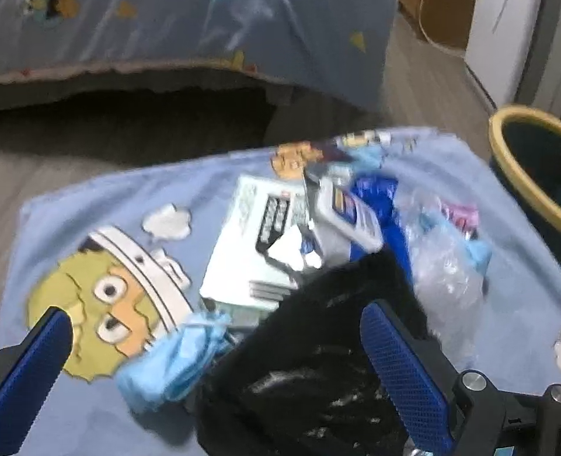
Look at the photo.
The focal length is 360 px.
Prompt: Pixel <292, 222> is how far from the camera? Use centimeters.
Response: 30.0 cm

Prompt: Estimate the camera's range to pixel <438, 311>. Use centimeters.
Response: 20.6 cm

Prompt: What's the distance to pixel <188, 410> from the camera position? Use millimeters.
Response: 209 mm

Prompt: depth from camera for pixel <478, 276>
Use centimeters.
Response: 21.9 cm

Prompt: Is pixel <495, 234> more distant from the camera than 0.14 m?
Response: yes

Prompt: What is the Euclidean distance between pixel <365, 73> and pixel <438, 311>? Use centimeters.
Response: 47.1 cm

